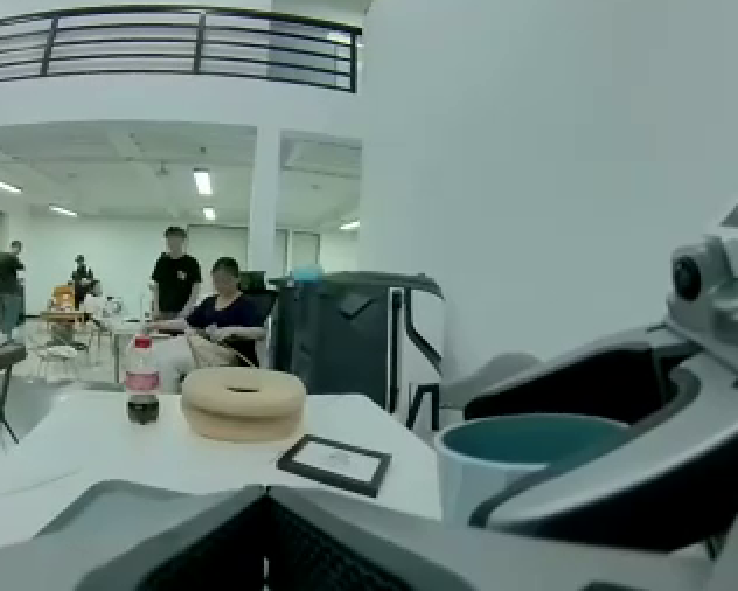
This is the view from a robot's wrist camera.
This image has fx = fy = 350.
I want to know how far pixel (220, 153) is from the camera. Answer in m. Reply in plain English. Seen from the camera, pixel (220, 153) lies at a depth of 3.50 meters.
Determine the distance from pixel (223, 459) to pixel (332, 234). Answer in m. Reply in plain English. Straight-line distance, pixel (223, 459) to pixel (332, 234): 5.15 meters.
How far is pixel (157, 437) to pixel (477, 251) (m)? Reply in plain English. Measured point to point, pixel (157, 437) and pixel (477, 251) are 1.64 meters apart.
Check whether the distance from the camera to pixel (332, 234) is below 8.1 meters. yep
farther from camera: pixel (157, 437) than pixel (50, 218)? nope
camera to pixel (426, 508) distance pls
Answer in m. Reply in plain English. The estimated depth of pixel (426, 508) from the camera is 0.43 meters.
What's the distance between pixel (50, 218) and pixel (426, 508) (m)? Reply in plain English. Pixel (426, 508) lies at a distance from pixel (50, 218) of about 6.60 meters.
